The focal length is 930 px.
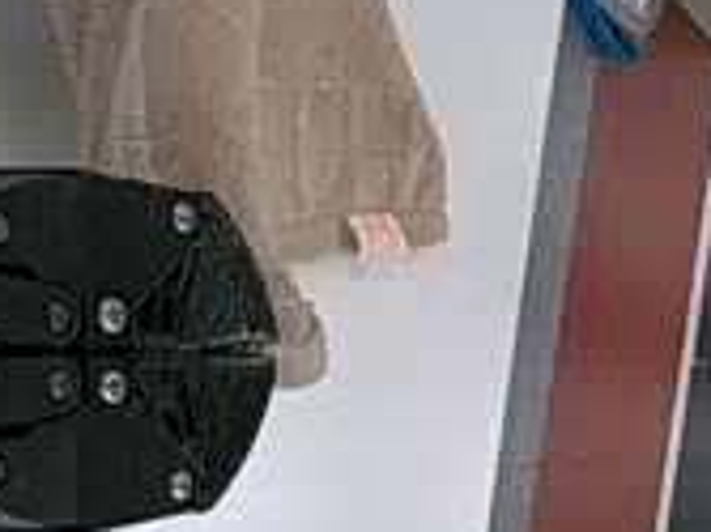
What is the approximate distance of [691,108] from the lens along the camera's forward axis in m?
2.731

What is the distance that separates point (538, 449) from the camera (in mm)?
2185

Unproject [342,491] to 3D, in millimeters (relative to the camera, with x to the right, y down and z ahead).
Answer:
(-5, 106, 439)

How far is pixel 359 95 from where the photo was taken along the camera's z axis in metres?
0.420

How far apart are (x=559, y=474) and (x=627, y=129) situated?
36.75 inches

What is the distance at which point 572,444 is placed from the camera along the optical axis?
2320 mm

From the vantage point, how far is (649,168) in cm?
253.5

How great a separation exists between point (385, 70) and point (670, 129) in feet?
7.898

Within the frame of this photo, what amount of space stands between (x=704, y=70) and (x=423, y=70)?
8.564 feet

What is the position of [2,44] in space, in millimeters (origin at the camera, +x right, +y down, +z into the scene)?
(-104, -67, 323)

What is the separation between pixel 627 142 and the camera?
2.424 m

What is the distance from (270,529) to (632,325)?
89.87 inches

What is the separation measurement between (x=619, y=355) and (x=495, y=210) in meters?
2.106

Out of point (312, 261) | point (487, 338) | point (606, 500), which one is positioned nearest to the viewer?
point (312, 261)

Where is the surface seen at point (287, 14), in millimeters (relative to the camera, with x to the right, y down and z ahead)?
(-24, -98, 390)

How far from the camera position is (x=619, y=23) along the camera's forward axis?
208.8 cm

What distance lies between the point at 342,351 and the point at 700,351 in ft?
9.331

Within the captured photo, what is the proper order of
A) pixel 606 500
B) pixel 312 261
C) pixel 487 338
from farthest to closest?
pixel 606 500
pixel 487 338
pixel 312 261

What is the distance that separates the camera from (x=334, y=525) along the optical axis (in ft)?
1.431

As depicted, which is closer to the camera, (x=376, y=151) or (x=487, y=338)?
(x=376, y=151)

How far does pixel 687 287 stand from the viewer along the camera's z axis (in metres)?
2.845

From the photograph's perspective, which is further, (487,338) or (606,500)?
(606,500)
